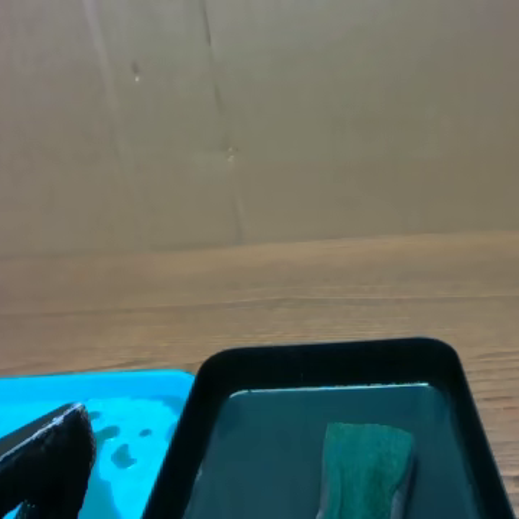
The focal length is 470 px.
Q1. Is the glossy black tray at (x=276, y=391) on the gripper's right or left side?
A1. Going by the photo, left.

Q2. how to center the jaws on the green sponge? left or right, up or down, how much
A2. Move 32 millimetres right and 158 millimetres down.

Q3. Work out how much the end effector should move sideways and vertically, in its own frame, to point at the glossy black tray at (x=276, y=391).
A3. Shift 32 millimetres left and 178 millimetres down.

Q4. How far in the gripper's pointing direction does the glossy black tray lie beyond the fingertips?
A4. Close to 220 millimetres.

